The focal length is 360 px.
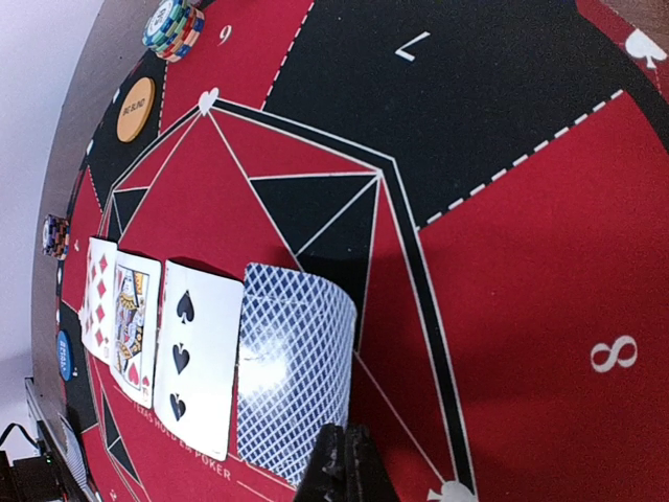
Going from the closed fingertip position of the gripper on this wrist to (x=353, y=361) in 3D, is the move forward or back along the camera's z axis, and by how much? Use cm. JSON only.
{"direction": "forward", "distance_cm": 1.8}

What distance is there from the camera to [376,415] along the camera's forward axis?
104 millimetres

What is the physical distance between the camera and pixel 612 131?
75mm

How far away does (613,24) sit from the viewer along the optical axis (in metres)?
0.07

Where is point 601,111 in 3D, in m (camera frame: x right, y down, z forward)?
(0.075, -0.039, 0.077)

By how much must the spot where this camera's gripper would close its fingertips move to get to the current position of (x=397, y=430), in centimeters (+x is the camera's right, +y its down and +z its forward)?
(1.6, 0.2, 0.8)

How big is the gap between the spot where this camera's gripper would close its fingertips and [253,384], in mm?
33

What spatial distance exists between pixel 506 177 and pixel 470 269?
28mm

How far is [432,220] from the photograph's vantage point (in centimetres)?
10.2

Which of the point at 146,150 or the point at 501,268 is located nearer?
the point at 501,268

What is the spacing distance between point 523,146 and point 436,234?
0.120 feet

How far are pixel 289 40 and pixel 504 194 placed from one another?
116mm

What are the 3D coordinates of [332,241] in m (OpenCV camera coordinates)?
(-0.002, -0.002, 0.119)

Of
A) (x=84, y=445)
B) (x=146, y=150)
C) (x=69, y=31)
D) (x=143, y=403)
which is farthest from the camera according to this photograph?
(x=69, y=31)

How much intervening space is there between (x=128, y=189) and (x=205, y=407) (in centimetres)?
14.9

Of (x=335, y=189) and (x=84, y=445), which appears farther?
(x=84, y=445)

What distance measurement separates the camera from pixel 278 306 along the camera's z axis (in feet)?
0.34

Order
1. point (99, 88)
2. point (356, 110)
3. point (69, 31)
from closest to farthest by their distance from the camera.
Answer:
point (356, 110) → point (99, 88) → point (69, 31)

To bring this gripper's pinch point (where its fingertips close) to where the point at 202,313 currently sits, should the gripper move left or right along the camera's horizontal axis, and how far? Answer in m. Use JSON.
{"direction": "left", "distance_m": 0.060}

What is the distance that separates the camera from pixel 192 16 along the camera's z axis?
0.570 feet

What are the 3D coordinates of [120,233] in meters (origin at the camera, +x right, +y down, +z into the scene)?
(-0.143, -0.009, 0.203)

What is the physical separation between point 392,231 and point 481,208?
28 mm

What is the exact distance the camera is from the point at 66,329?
26.2 centimetres

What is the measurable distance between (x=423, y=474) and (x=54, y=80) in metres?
0.65

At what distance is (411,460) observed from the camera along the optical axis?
0.316 ft

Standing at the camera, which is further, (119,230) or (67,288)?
(67,288)

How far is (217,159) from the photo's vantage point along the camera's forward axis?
0.15 metres
